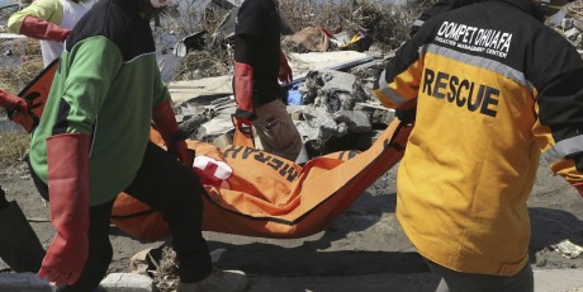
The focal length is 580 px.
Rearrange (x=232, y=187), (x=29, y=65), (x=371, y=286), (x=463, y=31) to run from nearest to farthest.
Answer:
1. (x=463, y=31)
2. (x=371, y=286)
3. (x=232, y=187)
4. (x=29, y=65)

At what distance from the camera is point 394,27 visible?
9.27 metres

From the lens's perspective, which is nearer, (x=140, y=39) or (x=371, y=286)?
(x=140, y=39)

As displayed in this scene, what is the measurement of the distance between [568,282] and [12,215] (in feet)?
9.01

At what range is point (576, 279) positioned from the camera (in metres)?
2.88

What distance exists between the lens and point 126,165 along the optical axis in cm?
227

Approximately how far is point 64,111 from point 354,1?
29.3 ft

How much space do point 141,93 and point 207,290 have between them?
38.7 inches

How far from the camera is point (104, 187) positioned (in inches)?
87.8

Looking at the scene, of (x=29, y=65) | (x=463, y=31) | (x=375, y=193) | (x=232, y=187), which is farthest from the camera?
(x=29, y=65)

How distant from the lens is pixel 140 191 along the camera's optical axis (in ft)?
8.29

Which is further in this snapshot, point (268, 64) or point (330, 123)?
point (330, 123)

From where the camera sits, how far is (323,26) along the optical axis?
982cm

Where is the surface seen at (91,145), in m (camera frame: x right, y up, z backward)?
(-0.76, 0.00, -2.16)

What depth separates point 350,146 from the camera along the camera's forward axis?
205 inches

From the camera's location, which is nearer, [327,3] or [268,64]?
[268,64]

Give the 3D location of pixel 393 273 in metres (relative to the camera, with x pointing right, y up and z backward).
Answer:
(0.55, -0.68, -3.22)

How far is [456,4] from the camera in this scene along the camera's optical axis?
367 cm

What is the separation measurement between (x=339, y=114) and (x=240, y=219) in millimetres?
2144

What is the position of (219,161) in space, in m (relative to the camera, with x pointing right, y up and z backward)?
(-0.44, -0.10, -3.57)

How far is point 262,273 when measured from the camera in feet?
10.9

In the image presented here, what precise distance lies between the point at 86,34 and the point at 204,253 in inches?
45.1

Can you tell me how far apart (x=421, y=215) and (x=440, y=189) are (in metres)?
0.14
